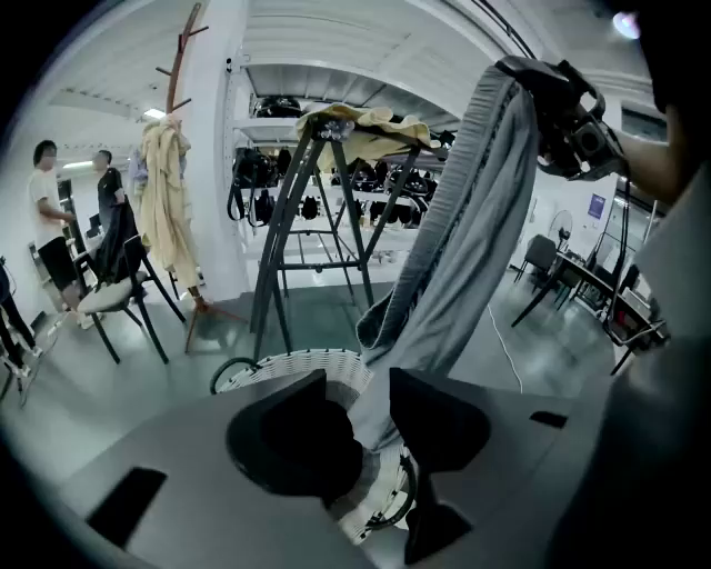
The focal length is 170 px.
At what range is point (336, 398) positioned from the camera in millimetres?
499

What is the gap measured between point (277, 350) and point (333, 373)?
1.651 ft

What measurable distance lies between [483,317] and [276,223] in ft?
5.45

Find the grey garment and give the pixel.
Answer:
(468, 246)

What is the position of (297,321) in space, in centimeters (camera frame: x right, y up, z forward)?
(-35.5, -21.8, 99.4)

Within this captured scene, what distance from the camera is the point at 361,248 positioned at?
0.47 metres

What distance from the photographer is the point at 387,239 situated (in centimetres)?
153.9

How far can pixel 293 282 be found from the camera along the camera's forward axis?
53.22 inches

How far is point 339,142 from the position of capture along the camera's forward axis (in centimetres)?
29.5

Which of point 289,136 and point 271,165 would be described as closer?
point 271,165

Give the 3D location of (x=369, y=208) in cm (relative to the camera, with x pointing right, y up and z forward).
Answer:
(15.8, 83.7, 169.1)

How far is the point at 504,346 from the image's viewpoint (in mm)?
978

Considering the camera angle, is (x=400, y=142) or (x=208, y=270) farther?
(x=208, y=270)

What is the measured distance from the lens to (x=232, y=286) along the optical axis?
3.365 feet

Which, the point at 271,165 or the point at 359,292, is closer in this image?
the point at 271,165

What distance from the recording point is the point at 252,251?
1.07 metres

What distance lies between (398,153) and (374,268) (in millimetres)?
1630

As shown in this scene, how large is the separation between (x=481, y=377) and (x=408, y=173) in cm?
109.5
